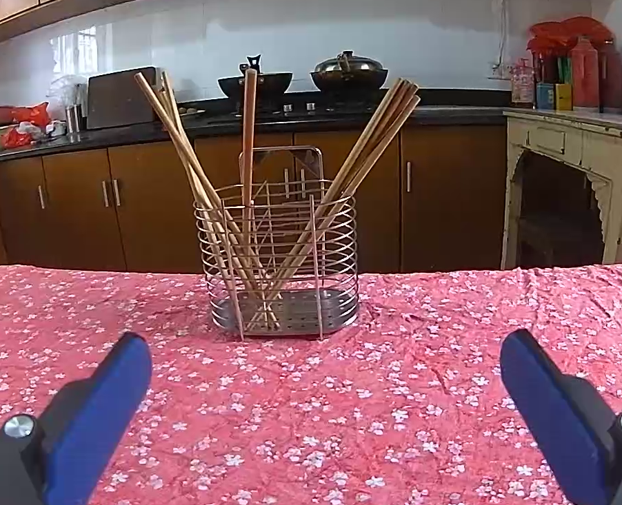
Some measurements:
Input: I need to know if the spot at pixel (214, 115) is closer than 300 centimetres to the camera.
A. Yes
B. No
Output: A
Input: Find the depth of the spot at pixel (283, 331).
A. 38 centimetres
B. 56 centimetres
Output: A
Input: I'm checking: the spot at pixel (440, 464) further than 9 centimetres from the camera?
A. No
B. Yes
Output: B
Input: The spot at pixel (406, 323) vs the spot at pixel (612, 180): is the first one nearer the camera?
A. No
B. Yes
Output: B
Input: What's the z-distance of the spot at pixel (190, 413) from the camera?
A. 48 centimetres
B. 29 centimetres
C. 17 centimetres
Output: B
Input: How far does the spot at pixel (183, 18) lie from the point of view of this shot?
A. 569 centimetres
B. 178 centimetres
C. 318 centimetres
D. 100 centimetres
Output: B
Input: What's the as-the-crow-flies distance from the spot at pixel (190, 413) to the spot at pixel (440, 464)?
A. 38 centimetres
B. 18 centimetres
Output: B
